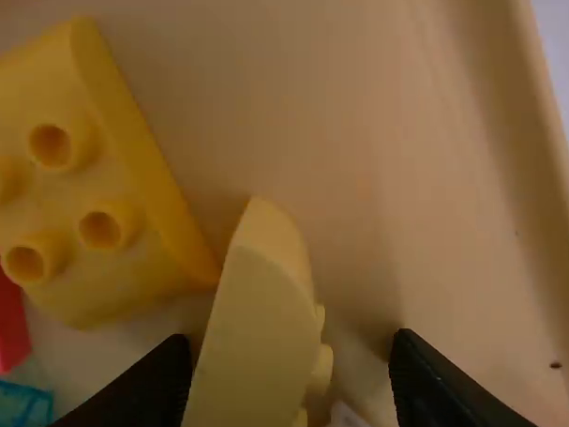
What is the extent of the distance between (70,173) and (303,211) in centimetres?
4.8

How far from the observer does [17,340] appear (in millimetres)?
94

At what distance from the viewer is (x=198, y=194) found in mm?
85

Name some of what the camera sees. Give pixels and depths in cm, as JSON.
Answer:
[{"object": "yellow block", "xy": [254, 338], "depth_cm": 6.0}]

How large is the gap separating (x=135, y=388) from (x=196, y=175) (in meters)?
0.045

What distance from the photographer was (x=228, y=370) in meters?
0.061

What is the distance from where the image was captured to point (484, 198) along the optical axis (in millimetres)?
81

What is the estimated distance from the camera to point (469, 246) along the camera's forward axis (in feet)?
0.278

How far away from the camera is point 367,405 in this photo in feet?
0.328

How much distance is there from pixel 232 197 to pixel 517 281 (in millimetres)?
71

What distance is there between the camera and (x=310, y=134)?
80mm

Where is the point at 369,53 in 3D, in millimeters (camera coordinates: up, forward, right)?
(32, 74, 17)

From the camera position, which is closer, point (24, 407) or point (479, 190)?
point (479, 190)

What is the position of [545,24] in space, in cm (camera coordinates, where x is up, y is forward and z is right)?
(3.9, 7.6, 5.5)

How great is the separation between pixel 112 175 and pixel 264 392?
0.048 metres

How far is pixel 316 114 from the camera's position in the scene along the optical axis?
7.9 centimetres

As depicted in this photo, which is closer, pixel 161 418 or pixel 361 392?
pixel 161 418
